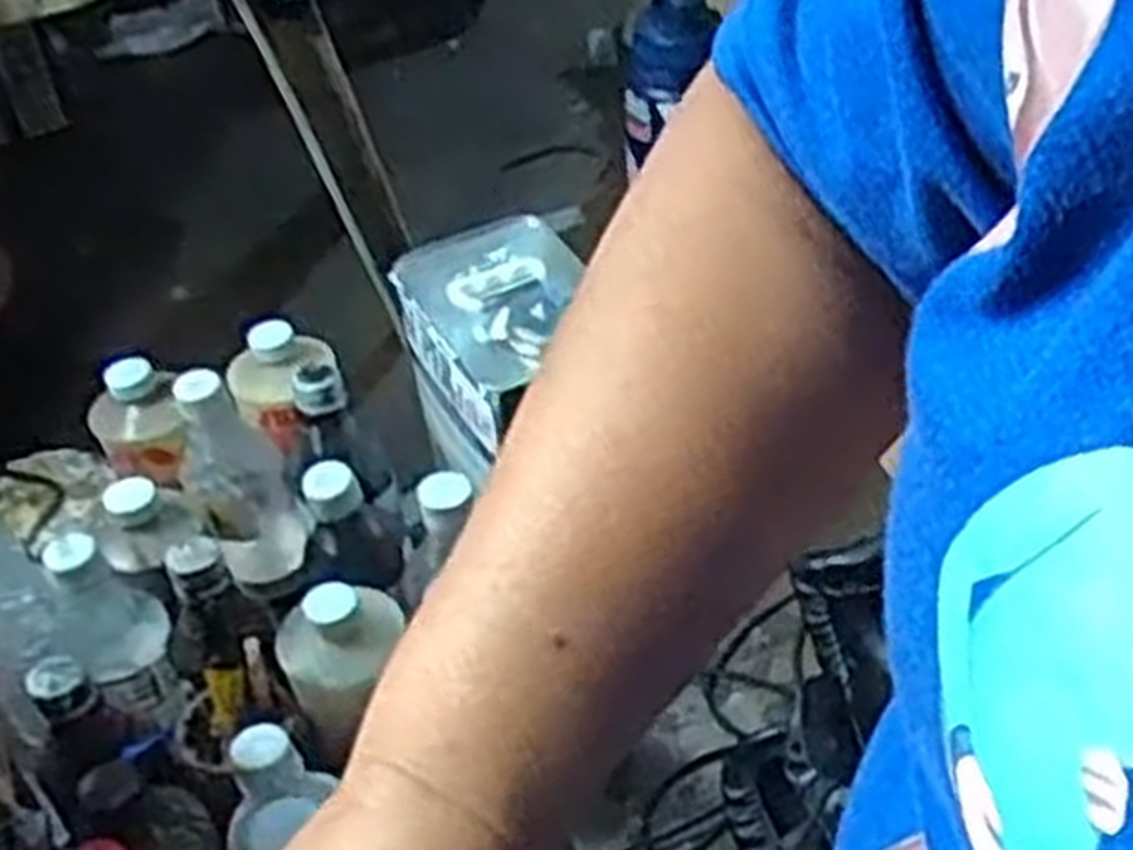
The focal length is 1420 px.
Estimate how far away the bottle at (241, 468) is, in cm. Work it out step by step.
Opposite edges: (184, 371), (290, 593)
Actual size ~ 16.4 cm
Size in pixels = sqrt((290 - 184)**2 + (593 - 371)**2) = 246 px
Depth = focal length * actual size / size in pixels = 1420 * 16.4 / 246 = 94.7 cm
